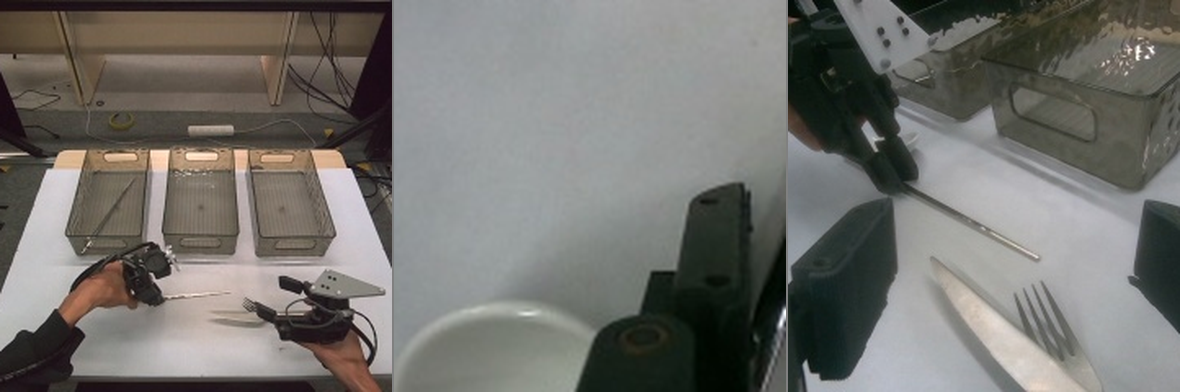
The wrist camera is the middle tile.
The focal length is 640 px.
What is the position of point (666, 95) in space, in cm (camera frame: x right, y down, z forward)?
(1.3, -1.7, 10.6)

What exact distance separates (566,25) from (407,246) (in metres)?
0.05

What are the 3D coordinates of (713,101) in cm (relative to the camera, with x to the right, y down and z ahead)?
(2.1, -1.6, 10.5)

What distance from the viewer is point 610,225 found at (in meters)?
0.11

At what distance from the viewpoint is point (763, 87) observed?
10.3 cm

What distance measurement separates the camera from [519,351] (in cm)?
9.5

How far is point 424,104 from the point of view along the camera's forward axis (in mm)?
115

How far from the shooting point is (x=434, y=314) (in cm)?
11.8

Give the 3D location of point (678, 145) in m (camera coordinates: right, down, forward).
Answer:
(0.015, -0.008, 0.107)

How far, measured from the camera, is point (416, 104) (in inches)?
4.52

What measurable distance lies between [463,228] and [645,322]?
0.05 meters

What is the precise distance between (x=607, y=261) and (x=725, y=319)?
1.80 inches

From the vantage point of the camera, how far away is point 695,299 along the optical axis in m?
0.07

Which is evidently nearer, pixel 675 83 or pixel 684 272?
pixel 684 272

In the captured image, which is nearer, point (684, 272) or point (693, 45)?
point (684, 272)

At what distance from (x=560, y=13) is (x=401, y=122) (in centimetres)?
3.2

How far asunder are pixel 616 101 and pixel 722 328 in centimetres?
5.2

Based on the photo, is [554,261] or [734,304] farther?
[554,261]

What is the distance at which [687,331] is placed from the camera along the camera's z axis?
0.07 meters

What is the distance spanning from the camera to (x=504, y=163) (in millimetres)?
113
